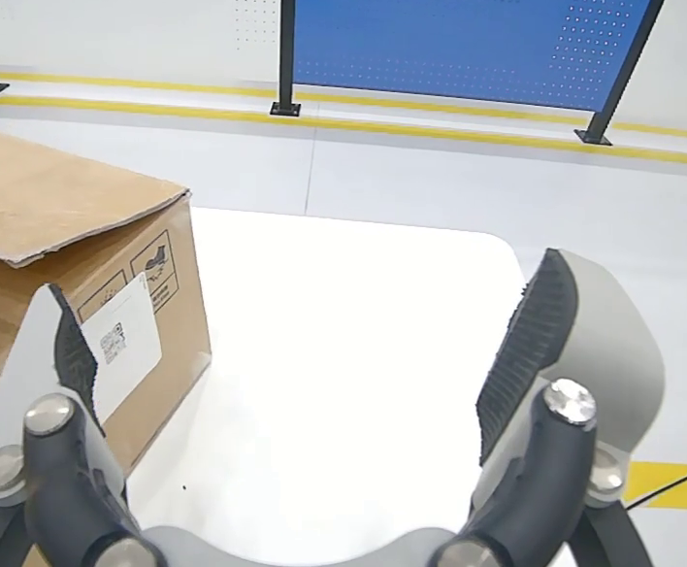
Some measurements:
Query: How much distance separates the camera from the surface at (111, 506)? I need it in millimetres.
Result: 71 millimetres
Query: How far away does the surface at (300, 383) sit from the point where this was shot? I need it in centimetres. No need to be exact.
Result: 37 centimetres
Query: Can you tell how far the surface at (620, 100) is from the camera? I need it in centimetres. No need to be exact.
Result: 218 centimetres
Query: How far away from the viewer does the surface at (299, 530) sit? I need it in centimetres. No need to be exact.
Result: 30 centimetres
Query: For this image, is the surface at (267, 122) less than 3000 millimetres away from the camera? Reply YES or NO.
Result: YES
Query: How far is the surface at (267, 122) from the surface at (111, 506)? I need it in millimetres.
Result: 2141 millimetres
